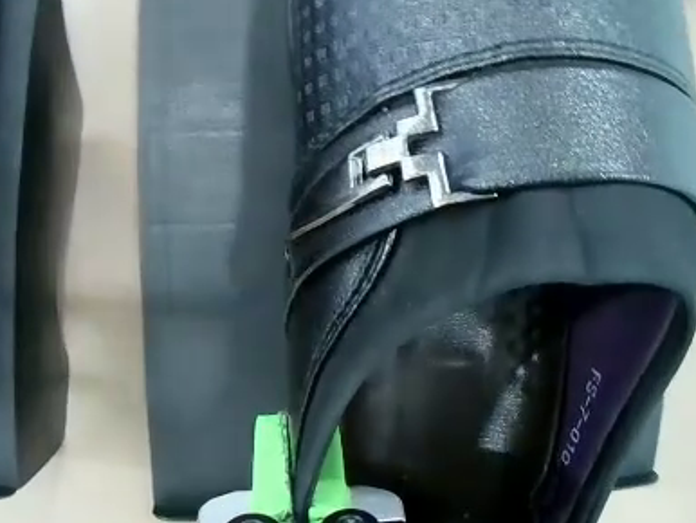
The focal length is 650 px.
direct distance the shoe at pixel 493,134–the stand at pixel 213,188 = 13.2 cm
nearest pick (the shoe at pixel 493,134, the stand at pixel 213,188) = the shoe
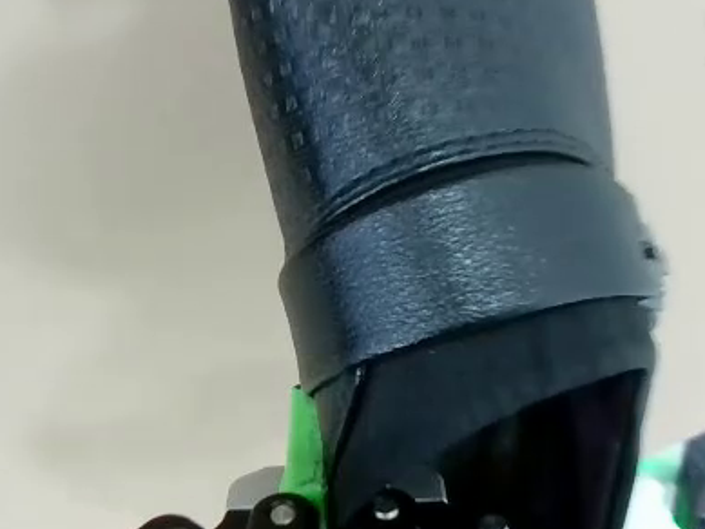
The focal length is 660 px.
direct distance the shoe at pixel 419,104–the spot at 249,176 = 18.4 cm
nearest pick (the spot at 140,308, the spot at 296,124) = the spot at 296,124
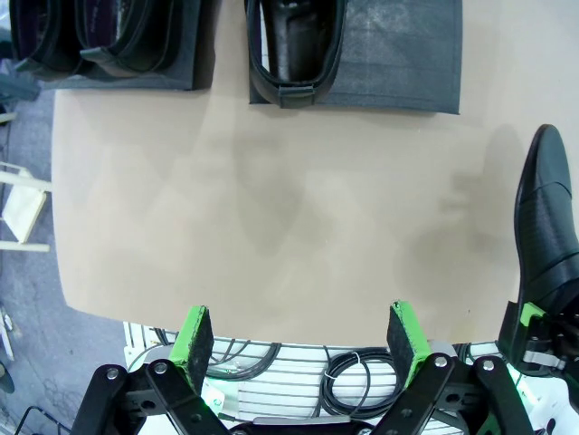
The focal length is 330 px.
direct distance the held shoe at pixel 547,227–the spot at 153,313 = 48.0 cm
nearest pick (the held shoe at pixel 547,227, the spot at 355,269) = the held shoe at pixel 547,227
